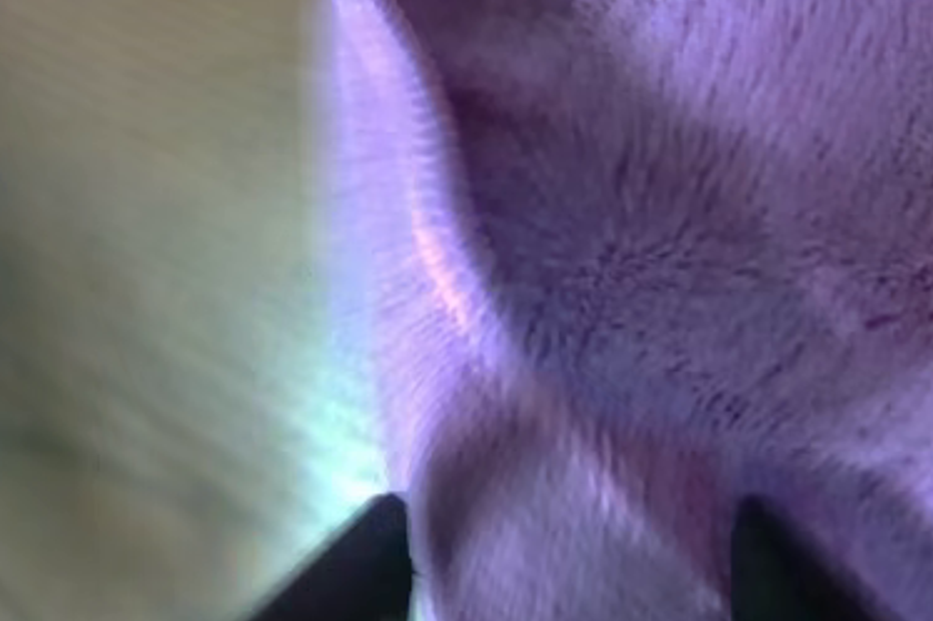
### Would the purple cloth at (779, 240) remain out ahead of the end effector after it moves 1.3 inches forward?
yes

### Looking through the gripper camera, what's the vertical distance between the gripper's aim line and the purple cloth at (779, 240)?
0.7 inches up

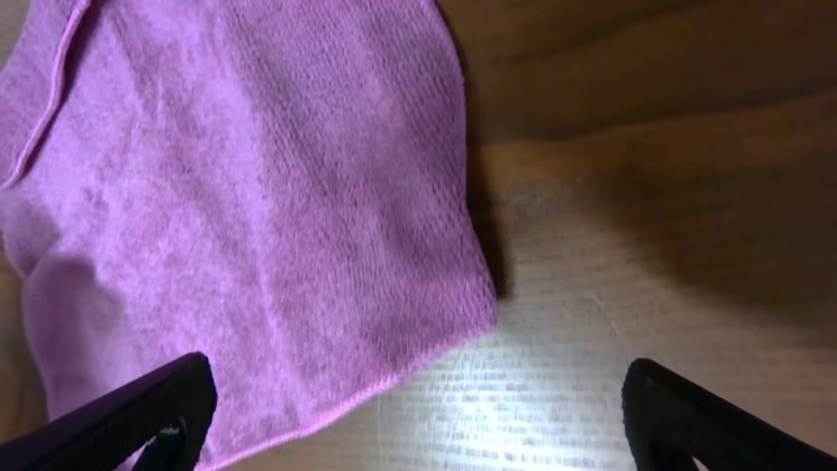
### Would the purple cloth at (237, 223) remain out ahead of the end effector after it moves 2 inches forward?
yes

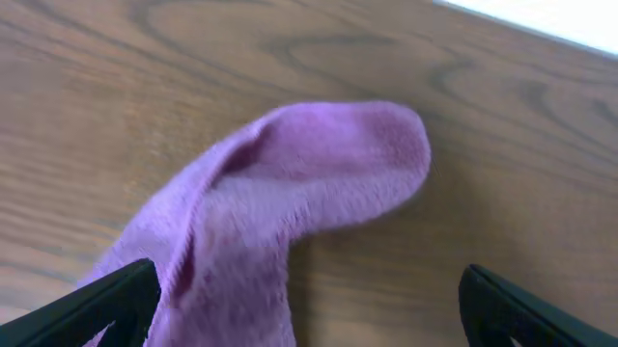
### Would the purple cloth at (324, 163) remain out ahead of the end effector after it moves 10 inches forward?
no

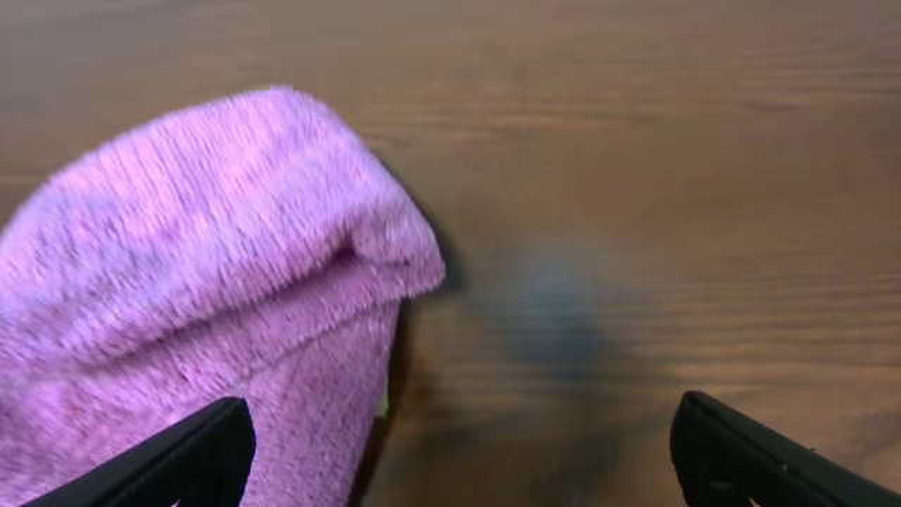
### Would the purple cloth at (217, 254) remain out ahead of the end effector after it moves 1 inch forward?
yes

